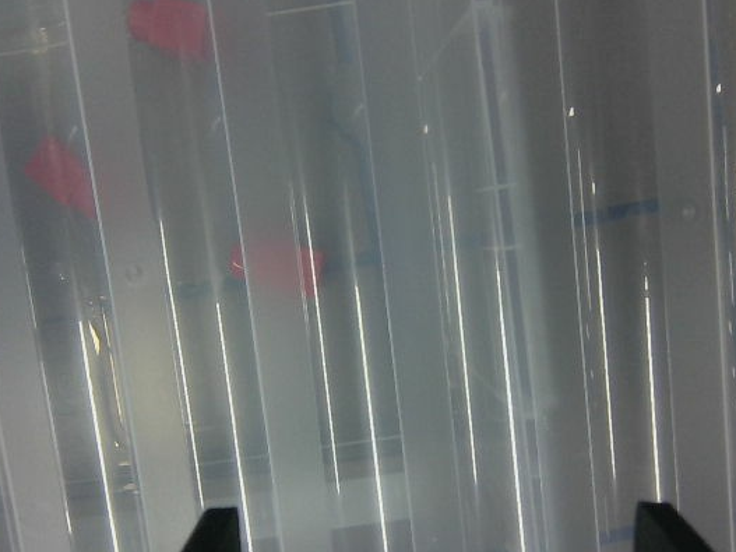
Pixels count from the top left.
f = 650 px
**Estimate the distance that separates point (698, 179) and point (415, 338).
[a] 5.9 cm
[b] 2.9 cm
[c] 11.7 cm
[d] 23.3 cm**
d

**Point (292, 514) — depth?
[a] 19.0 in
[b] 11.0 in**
a

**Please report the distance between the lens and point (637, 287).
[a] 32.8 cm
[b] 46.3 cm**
b

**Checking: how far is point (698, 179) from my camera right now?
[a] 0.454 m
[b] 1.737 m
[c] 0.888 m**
a

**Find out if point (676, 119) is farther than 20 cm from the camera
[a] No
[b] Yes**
b

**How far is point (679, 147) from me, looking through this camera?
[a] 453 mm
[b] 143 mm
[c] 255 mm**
a

